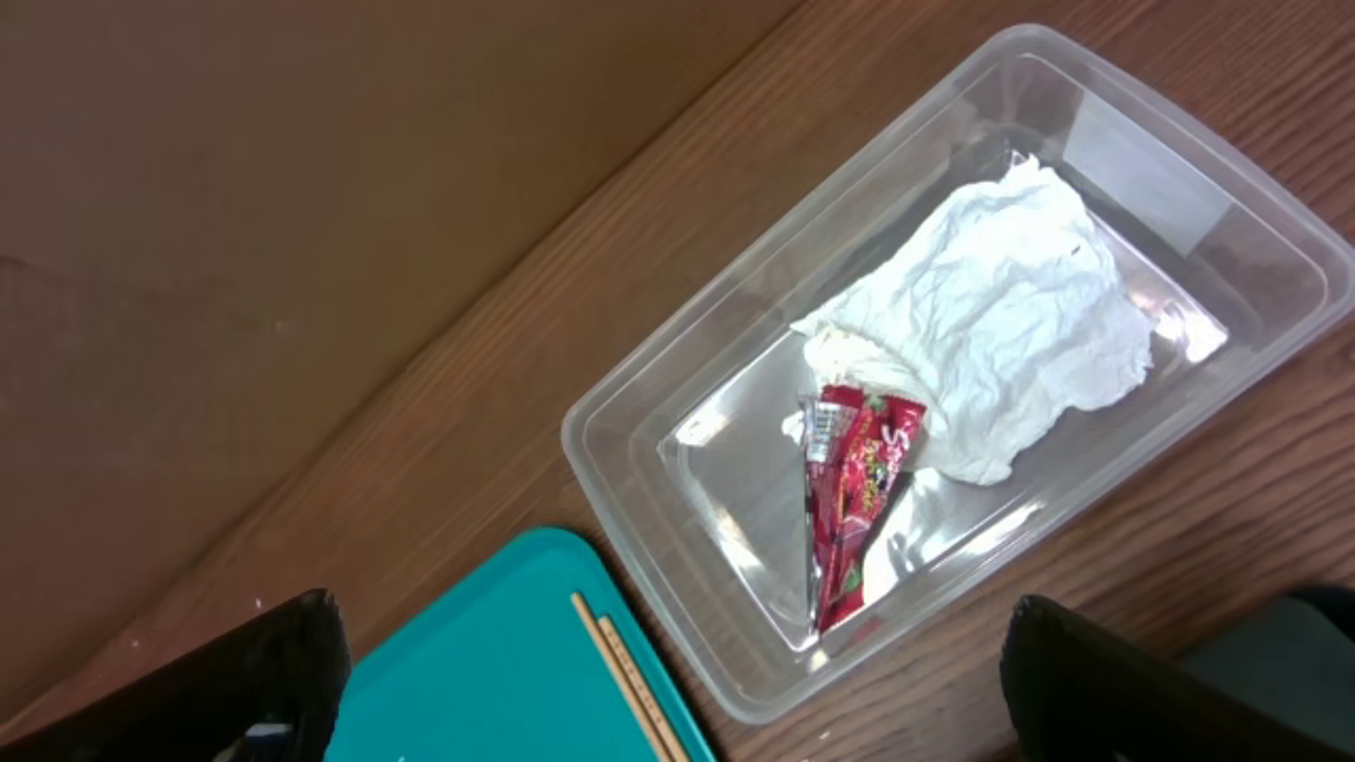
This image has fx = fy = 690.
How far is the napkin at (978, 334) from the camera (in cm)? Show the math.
Physical size ≈ 13.3 cm
Opposite edges: (912, 238), (1046, 431)
Apparent size = sqrt((1046 - 912)^2 + (431 - 238)^2) = 235 px
Depth = focal length * physical size / apparent size = 690 * 13.3 / 235 = 39.1 cm
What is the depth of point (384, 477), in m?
0.561
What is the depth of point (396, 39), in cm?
35.8
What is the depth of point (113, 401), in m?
0.439
